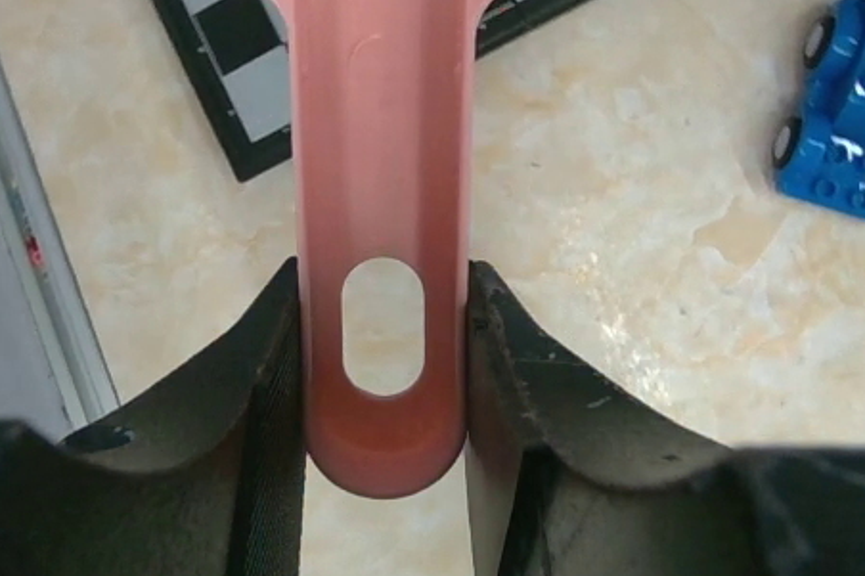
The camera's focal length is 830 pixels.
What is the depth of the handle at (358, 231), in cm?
12.5
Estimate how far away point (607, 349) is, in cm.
39.9
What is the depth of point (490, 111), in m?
0.410
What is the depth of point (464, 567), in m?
0.408
